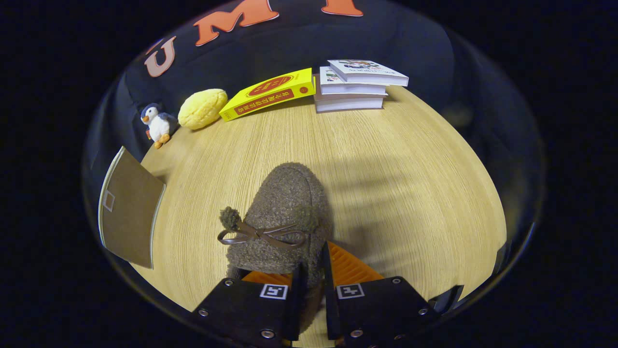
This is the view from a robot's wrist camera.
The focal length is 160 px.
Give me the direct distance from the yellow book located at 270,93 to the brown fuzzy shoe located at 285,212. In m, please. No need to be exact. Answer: 0.32 meters
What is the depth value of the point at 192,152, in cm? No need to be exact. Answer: 32 centimeters
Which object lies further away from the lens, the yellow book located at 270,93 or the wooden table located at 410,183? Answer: the yellow book
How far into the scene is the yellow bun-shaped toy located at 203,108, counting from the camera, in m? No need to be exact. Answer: 0.32 meters
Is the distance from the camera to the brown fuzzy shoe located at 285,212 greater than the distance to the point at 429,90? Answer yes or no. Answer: no
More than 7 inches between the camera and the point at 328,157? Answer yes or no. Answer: yes
